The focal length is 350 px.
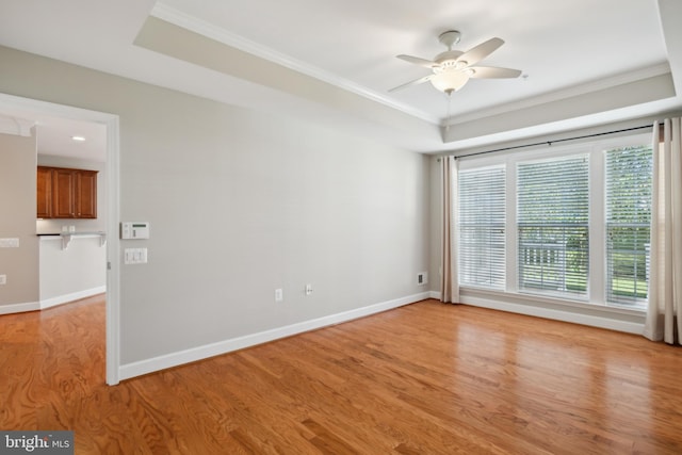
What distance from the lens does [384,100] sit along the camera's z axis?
4.16 meters

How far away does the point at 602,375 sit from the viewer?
2928 mm

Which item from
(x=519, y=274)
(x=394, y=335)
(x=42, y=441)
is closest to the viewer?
(x=42, y=441)

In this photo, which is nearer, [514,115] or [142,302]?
[142,302]

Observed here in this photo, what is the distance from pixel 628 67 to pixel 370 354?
3.76 m

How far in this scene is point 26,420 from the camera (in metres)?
2.25

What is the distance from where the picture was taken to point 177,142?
3154 millimetres

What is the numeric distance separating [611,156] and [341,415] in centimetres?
435

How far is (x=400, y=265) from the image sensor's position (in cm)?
549

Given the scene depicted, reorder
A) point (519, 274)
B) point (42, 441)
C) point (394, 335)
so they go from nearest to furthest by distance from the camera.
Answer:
point (42, 441), point (394, 335), point (519, 274)

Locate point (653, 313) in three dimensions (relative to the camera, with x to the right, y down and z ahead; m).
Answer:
(3.40, 0.94, 3.77)

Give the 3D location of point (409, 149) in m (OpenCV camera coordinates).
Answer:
(1.10, -1.25, 5.56)

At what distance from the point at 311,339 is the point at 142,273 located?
1870 millimetres

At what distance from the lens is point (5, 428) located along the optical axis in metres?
2.15

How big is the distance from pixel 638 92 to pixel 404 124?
239 centimetres

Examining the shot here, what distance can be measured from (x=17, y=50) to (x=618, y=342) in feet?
19.6

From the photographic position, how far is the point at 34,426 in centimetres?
219

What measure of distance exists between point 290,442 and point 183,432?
680 millimetres

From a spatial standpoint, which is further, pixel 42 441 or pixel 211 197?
pixel 211 197

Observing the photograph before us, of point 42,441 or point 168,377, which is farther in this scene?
point 168,377

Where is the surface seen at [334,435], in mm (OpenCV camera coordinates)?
(-42, 1274, 2125)

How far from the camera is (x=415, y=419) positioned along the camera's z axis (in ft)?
7.51

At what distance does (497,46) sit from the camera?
2.33 meters
